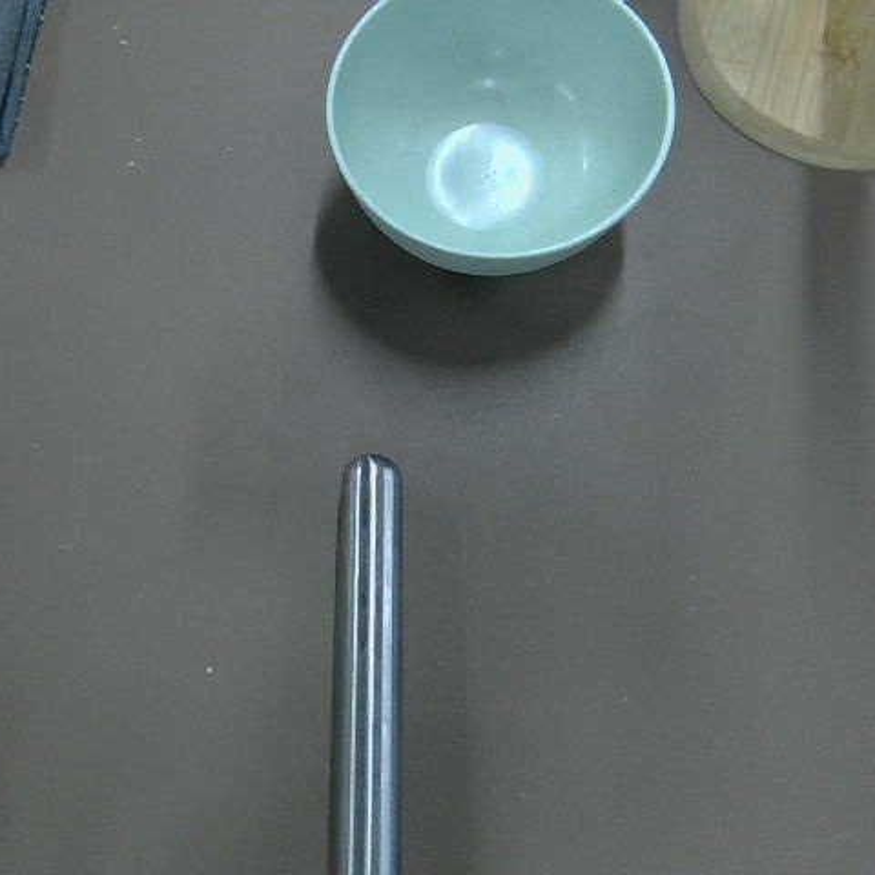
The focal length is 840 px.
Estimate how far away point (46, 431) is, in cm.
36.6
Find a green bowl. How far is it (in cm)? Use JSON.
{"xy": [502, 128], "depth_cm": 37.7}
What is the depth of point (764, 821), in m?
0.31
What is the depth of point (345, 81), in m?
0.34
